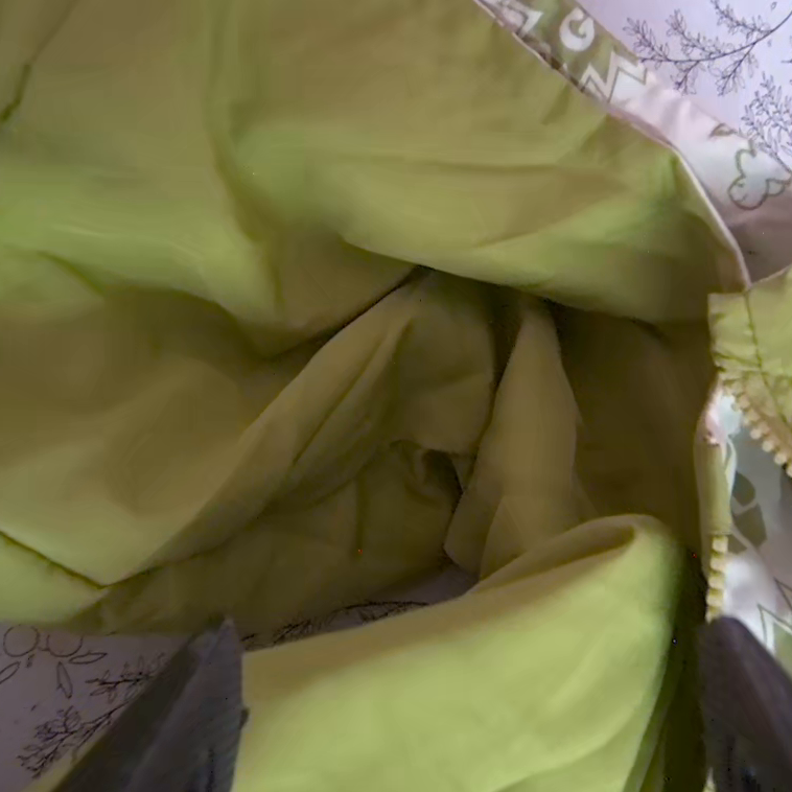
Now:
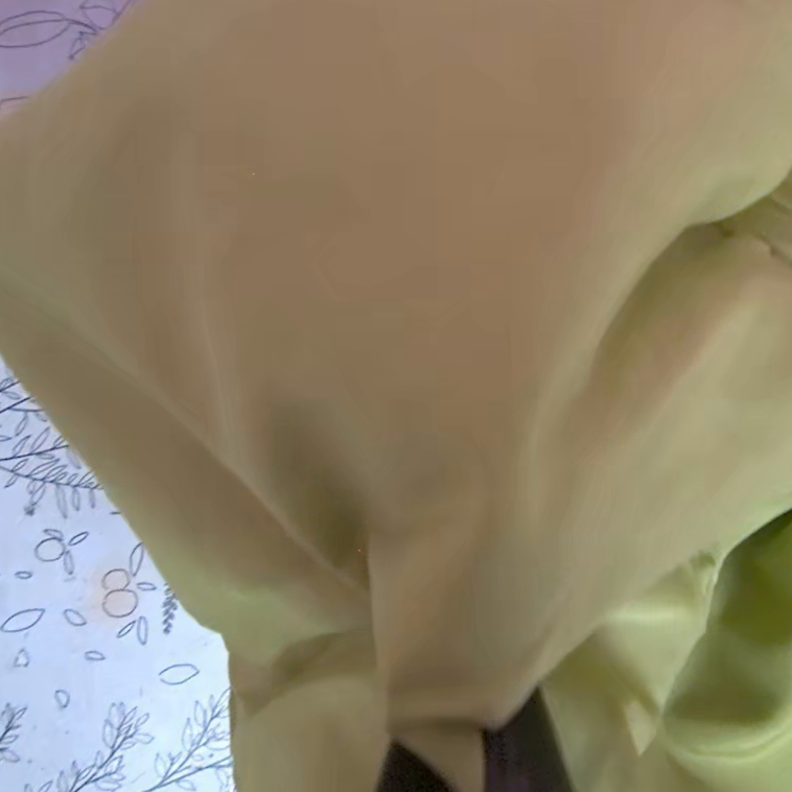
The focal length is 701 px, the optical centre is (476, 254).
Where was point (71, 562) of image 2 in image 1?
out of view
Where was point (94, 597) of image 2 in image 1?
out of view
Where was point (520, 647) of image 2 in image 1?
moved
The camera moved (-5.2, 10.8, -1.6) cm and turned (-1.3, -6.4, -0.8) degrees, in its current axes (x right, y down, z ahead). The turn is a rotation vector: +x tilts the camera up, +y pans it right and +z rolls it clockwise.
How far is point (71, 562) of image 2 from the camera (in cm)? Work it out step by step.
In image 1: out of view, so can't triangulate
Estimated depth ≈ 20.1 cm
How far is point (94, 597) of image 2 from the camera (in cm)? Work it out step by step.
In image 1: out of view, so can't triangulate
Estimated depth ≈ 20.3 cm
